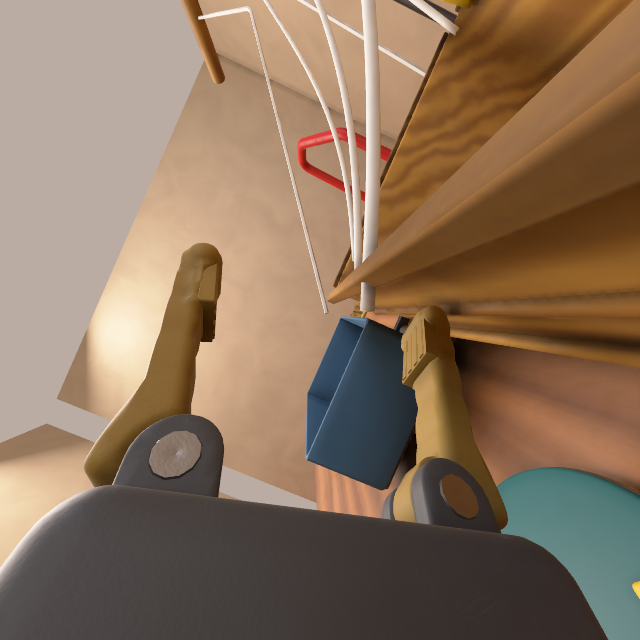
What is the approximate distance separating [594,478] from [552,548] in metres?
0.04

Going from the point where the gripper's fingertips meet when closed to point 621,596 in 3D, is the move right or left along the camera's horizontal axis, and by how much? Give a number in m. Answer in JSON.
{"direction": "right", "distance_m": 0.117}

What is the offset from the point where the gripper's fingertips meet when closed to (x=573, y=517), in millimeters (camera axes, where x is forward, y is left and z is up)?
(-11, -123, -108)

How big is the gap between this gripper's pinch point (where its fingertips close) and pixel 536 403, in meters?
0.18

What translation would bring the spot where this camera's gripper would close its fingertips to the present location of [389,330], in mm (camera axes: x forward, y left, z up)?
(124, -70, -22)

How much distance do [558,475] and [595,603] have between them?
0.05m

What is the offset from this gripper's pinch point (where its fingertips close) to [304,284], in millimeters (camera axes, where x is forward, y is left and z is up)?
(2148, 139, 307)

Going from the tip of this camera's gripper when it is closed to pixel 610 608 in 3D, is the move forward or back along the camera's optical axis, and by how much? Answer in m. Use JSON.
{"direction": "back", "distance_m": 0.035}

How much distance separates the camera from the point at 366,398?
0.26m

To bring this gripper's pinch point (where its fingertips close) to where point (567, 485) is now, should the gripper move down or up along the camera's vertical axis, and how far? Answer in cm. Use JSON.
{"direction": "down", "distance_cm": 9.8}

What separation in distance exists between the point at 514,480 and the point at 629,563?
5.9cm

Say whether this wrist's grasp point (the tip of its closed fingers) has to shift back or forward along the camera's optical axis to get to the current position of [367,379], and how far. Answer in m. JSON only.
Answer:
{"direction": "forward", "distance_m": 0.123}

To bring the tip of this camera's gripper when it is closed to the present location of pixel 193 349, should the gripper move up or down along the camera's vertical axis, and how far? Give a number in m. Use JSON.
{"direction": "down", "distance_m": 0.020}

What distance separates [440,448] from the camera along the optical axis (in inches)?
2.96

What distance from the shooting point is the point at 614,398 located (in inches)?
5.60

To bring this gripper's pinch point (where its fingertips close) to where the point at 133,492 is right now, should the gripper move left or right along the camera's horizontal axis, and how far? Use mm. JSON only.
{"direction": "left", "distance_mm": 28}

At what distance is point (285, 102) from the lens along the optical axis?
2237 mm

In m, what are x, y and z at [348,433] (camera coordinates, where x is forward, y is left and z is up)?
(0.258, -0.029, -0.115)

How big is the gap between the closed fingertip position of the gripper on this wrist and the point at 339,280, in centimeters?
16.4

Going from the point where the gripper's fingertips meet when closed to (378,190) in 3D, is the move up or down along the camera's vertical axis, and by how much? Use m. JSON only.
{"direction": "up", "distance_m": 0.042}
